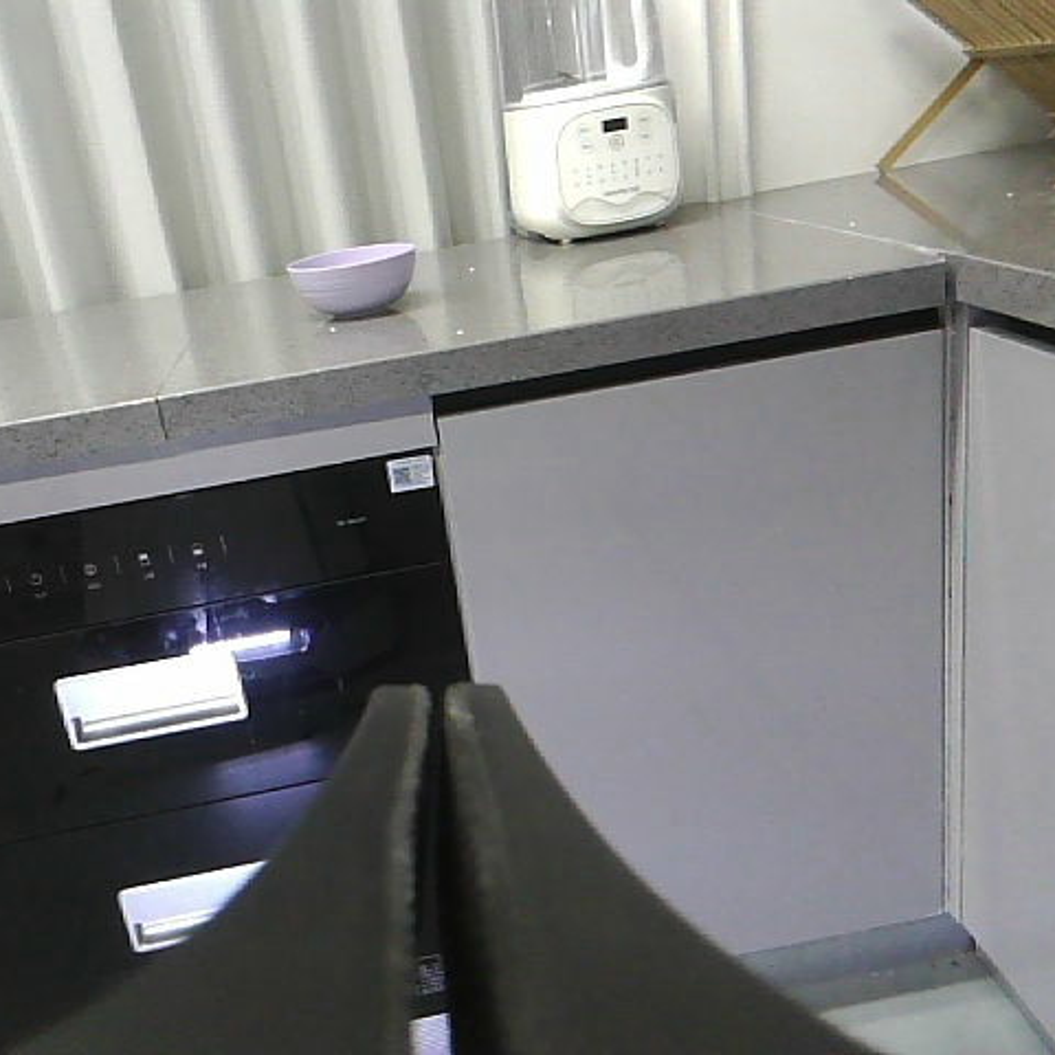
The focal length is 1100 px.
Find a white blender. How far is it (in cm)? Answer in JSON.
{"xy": [587, 100], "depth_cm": 130.5}
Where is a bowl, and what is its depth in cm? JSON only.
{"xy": [348, 284], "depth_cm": 108.4}
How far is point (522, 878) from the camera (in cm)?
8.1
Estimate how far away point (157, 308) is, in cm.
141.3
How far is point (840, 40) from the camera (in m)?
1.499
